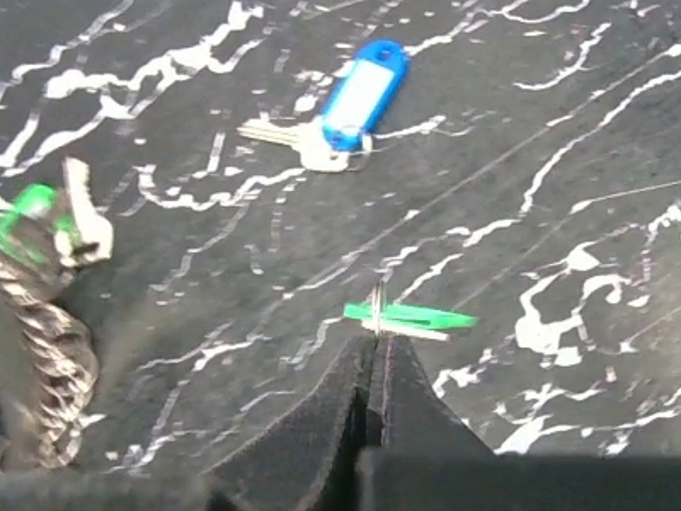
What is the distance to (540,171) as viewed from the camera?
26.4 centimetres

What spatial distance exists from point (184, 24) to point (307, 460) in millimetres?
298

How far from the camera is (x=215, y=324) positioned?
1.007ft

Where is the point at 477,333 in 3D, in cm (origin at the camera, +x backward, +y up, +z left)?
(-26.2, -2.8, -5.0)

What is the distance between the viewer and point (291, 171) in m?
0.307

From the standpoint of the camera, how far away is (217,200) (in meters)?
0.318

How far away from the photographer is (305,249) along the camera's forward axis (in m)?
0.297

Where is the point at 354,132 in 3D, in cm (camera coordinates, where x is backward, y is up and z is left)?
(-29.3, 4.8, -0.6)

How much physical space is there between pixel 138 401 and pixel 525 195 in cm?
17.9

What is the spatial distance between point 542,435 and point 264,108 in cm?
17.4

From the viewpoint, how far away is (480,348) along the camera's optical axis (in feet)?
0.855

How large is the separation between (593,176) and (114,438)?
0.219 m

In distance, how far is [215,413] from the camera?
29.9 cm

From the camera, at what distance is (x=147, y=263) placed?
0.326 m

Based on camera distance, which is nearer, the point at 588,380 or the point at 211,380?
the point at 588,380

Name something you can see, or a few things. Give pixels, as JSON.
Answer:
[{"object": "green key", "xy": [424, 317]}]

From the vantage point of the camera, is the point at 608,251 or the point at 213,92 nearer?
the point at 608,251

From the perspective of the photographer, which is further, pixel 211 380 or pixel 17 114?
pixel 17 114
